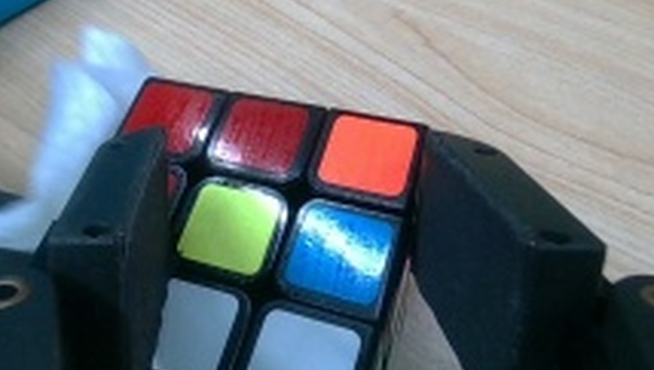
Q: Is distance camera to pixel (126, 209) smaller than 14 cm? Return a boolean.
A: True
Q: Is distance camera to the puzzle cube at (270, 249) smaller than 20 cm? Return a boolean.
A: True
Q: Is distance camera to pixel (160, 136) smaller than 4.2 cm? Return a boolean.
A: False
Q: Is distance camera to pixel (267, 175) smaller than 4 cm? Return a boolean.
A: False
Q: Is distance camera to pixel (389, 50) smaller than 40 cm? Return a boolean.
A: True
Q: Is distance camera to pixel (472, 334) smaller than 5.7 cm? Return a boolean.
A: False
